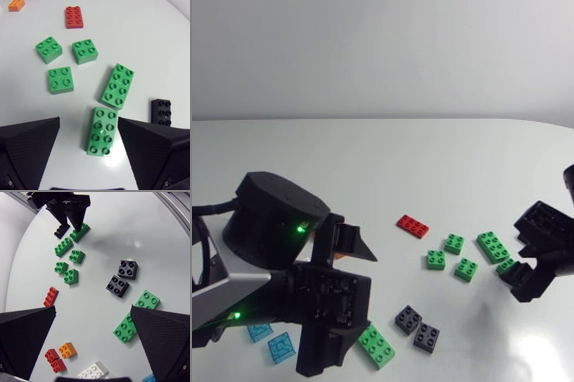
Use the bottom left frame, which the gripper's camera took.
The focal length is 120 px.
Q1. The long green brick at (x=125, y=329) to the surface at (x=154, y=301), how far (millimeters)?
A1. Roughly 67 millimeters

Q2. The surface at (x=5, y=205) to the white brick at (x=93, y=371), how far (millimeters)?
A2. Roughly 1258 millimeters

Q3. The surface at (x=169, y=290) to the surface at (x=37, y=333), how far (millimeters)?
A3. Roughly 204 millimeters

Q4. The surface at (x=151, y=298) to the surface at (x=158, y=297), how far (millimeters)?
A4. Roughly 25 millimeters

